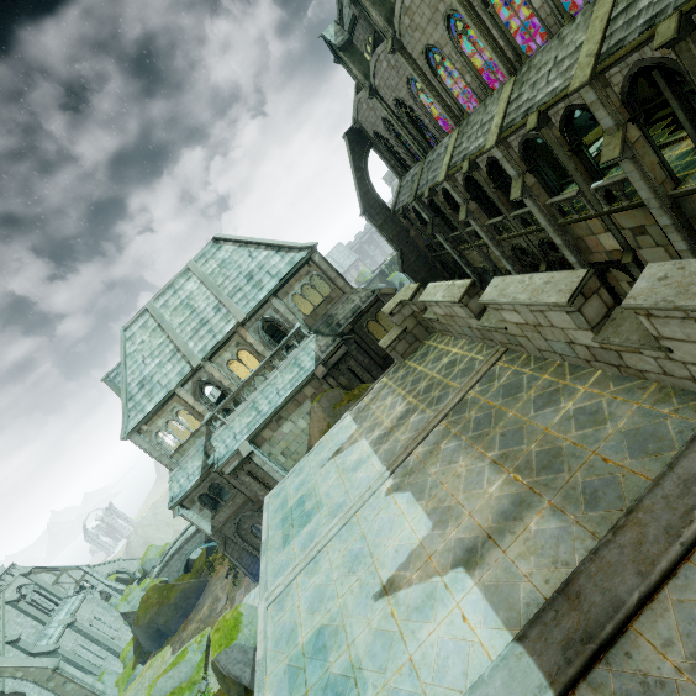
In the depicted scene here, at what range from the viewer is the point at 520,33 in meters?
42.3

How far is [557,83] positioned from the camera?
1564cm

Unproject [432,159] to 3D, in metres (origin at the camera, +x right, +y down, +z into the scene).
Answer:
(6.27, -13.93, 29.09)

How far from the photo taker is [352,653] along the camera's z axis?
6.40 meters

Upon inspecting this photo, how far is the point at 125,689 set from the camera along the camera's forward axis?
3340 cm

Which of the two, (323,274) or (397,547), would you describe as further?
(323,274)

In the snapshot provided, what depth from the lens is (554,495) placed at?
5.71 m

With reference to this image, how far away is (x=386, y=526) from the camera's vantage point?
810 centimetres

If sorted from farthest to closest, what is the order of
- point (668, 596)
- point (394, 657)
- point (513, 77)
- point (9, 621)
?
point (9, 621) > point (513, 77) > point (394, 657) > point (668, 596)

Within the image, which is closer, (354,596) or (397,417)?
(354,596)

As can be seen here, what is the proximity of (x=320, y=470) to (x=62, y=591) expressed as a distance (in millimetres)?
54062

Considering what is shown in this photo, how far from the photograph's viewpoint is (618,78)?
13.5 meters

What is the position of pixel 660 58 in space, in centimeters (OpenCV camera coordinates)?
(978, -904, 1207)

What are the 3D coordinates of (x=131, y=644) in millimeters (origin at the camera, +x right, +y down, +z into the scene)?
(-20529, 28179, 38054)

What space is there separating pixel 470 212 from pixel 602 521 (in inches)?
955

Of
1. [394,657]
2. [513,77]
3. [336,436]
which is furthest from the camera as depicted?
[513,77]

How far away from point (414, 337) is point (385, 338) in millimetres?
1024

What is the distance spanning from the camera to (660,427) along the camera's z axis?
5244 millimetres

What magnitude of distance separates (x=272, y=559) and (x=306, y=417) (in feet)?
52.6

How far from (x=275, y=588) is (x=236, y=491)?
2069cm

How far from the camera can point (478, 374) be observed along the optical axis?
31.9 feet

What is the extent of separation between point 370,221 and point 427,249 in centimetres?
608

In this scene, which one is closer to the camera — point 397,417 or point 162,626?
point 397,417
